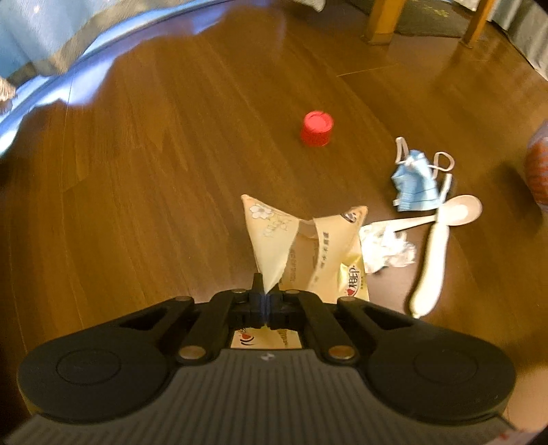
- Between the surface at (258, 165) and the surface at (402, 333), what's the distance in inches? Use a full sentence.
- As the crow flies, the surface at (258, 165) to the surface at (402, 333) is 9.3 inches.
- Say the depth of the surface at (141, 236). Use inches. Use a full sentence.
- In camera coordinates, the surface at (141, 236) has a depth of 9.8 inches.
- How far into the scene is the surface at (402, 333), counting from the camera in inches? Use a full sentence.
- As far as I can tell, the surface at (402, 333) is 2.5 inches from the camera.
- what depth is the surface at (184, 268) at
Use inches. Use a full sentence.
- The z-distance from the camera to the surface at (184, 268) is 9.4 inches.
